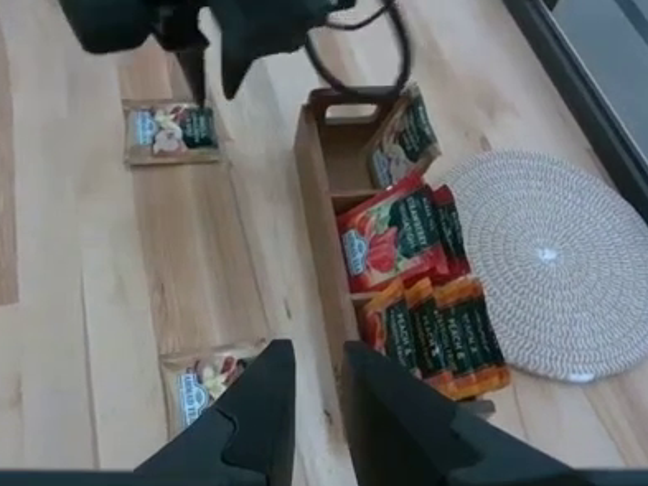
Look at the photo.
(1) For this image, determine the depth of the surface at (56, 315). Measure in centimetres.
Solution: 34.4 centimeters
(2) Is the surface at (356, 381) further back in the scene than the surface at (558, 119)?
Solution: Nope
(3) Tell me if the surface at (467, 48) is beyond 100 centimeters from the camera.
Solution: Nope
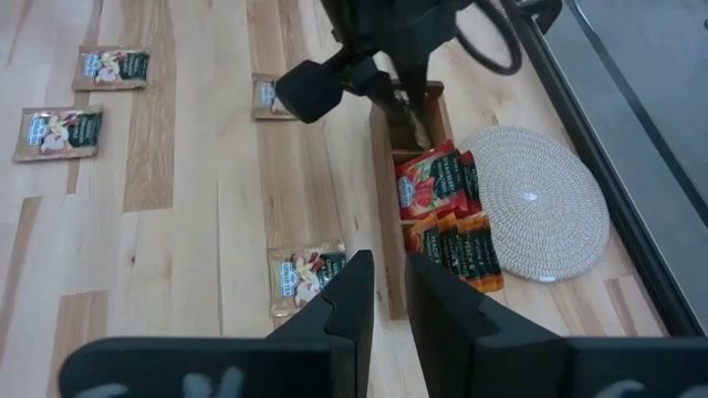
(4) For this image, determine the depth of the surface at (225, 265). Measure in centimetres.
Solution: 33.9 centimeters
(5) Is the surface at (689, 29) further back in the scene than the surface at (608, 322)?
Solution: Yep
(6) Tell me if the surface at (84, 300) is beyond 70 centimeters from the camera.
Solution: Nope
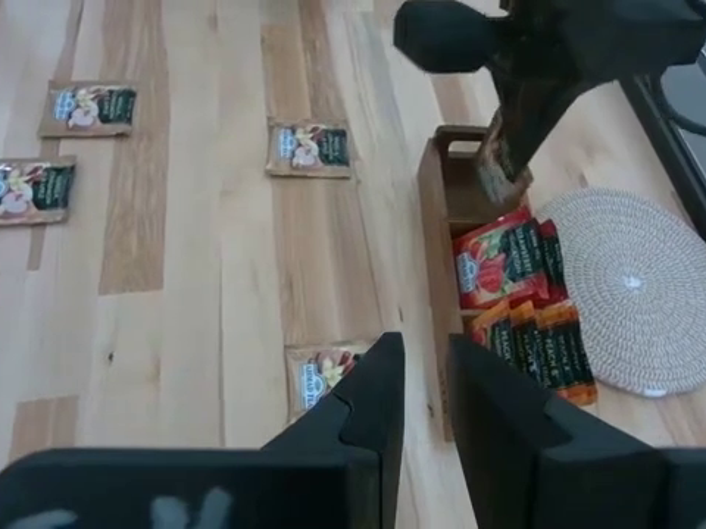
(7) For this image, determine the depth of the surface at (617, 203). Measure in centimetres.
Solution: 44.1 centimeters
(8) Is the surface at (661, 69) further back in the scene than the surface at (491, 72)?
Solution: Nope
(9) Tell me if the surface at (349, 420) is beyond 10 centimeters from the camera.
Solution: Nope
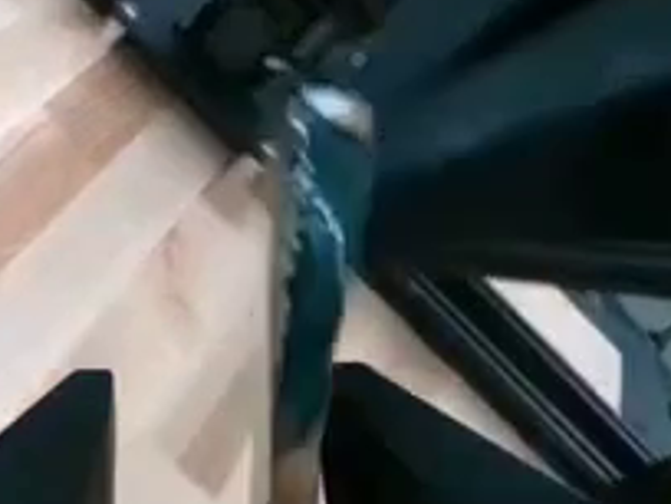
(10) For this image, determine the depth of the surface at (64, 304). Measure in centimetres.
Solution: 44.7 centimeters
(11) Is the surface at (297, 396) further back in the scene than the surface at (129, 261)?
Solution: Nope
(12) Tell me if the surface at (429, 93) is beyond 20 centimeters from the camera.
Solution: Nope
